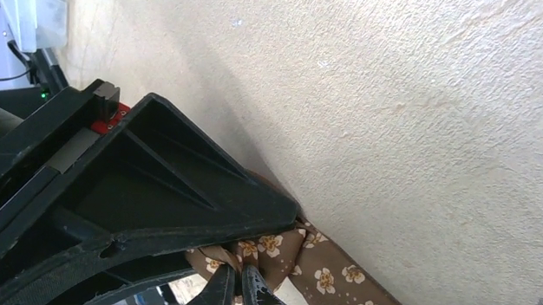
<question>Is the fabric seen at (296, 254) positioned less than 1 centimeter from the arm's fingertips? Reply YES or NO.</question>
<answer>NO</answer>
